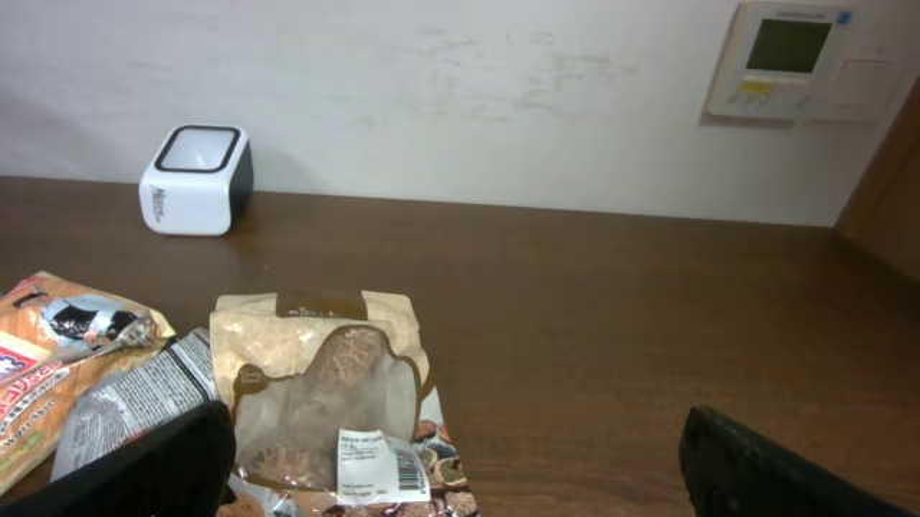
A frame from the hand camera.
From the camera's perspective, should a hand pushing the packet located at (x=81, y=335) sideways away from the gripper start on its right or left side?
Right
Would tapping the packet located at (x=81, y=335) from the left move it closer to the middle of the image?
Yes
